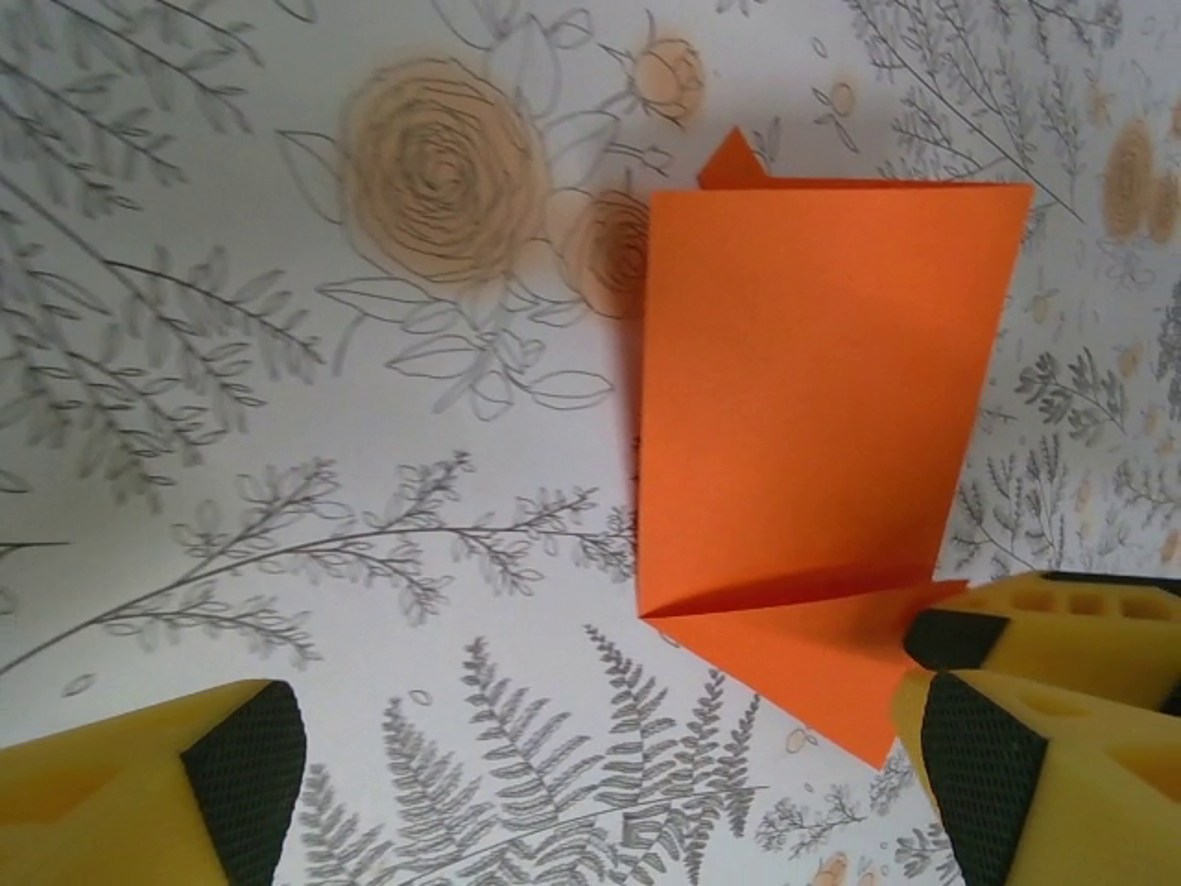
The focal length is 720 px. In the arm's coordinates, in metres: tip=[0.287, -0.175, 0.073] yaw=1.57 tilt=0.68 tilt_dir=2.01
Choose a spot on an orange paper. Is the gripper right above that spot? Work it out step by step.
Orange paper: pixel (822, 314)
Spot straight below the gripper: (428, 576)
Offset right in the image ≈ 0.085 m
Offset up in the image ≈ 0.049 m
Image right, in the arm's axes = (cos(yaw), sin(yaw)) = (cos(1.57), sin(1.57)) = (0.001, 1.000)
Image up, in the arm's axes = (-sin(yaw), cos(yaw)) = (-1.000, 0.001)
Move = offset right × image right + offset up × image up = 0.085 × (0.001, 1.000) + 0.049 × (-1.000, 0.001) = (-0.049, 0.085) m
Target = tip + move = (0.287, -0.175) + (-0.049, 0.085) = (0.238, -0.090) m
Length of the move = √((-0.049)² + 0.085²) = 0.098 m
Lined up (within 0.02 m)? 0.098 ≥ 0.02, so no
